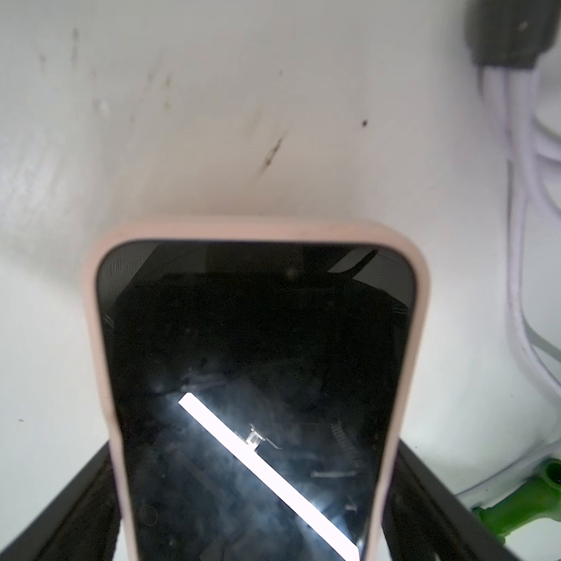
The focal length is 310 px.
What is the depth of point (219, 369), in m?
0.074
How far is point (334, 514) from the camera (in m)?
0.085
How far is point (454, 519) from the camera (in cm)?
6.3
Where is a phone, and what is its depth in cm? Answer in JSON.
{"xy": [203, 380], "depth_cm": 7.5}
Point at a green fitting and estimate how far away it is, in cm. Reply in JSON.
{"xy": [543, 497], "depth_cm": 25.1}
